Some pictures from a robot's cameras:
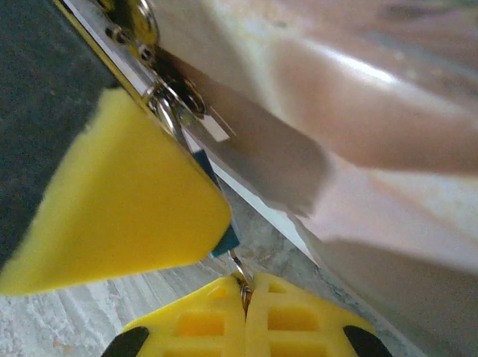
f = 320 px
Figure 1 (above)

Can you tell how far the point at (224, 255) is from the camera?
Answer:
approximately 13.9 centimetres
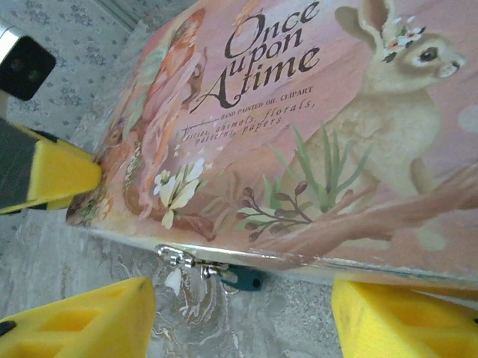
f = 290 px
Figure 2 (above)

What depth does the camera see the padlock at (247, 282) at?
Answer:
approximately 16.3 centimetres
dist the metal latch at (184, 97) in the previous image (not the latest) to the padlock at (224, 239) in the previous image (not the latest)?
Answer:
approximately 3.5 centimetres
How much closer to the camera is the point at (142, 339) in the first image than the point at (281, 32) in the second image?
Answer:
6.4 centimetres
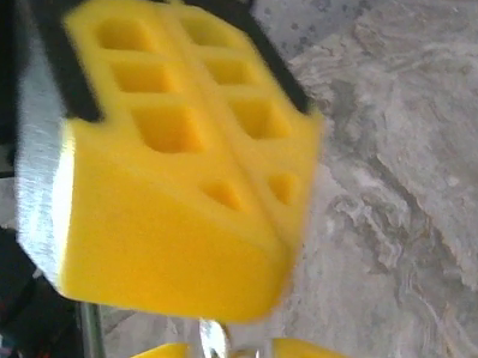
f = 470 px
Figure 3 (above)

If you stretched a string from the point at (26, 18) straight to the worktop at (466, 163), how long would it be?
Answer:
approximately 42.7 centimetres
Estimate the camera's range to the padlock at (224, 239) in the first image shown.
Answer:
approximately 7.3 centimetres
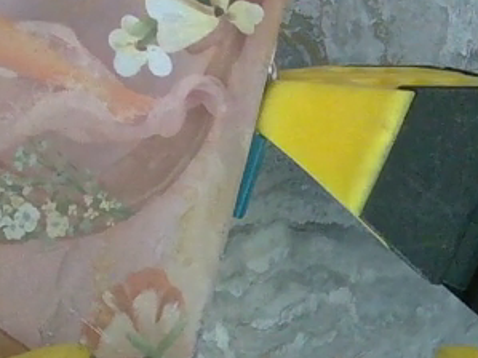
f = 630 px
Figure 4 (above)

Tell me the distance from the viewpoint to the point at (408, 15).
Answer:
approximately 30.9 centimetres
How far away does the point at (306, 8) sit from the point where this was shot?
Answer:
approximately 26.5 centimetres
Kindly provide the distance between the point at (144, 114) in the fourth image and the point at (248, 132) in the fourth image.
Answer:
approximately 2.8 centimetres
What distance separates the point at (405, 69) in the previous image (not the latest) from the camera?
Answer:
approximately 56.9 centimetres
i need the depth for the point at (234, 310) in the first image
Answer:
approximately 7.1 centimetres
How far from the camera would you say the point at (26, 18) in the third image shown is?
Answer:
approximately 7.8 centimetres
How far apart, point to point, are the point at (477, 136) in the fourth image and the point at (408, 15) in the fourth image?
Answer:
approximately 16.3 centimetres
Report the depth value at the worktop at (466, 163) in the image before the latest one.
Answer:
approximately 42.9 centimetres
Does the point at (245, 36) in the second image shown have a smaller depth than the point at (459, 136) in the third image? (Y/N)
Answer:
Y
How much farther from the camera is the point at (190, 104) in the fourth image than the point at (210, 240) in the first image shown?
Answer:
4.8 centimetres
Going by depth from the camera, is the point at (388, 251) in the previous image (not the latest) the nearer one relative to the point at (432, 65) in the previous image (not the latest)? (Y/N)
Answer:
Y
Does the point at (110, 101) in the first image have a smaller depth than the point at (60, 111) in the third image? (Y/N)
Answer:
Y
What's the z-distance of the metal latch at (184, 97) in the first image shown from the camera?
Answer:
approximately 7.4 centimetres
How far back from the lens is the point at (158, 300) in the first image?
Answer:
approximately 14.0 centimetres
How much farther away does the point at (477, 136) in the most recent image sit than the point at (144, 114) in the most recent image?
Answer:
approximately 5.3 centimetres
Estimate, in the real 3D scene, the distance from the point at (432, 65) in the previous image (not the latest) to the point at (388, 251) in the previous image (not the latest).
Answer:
approximately 26.7 centimetres
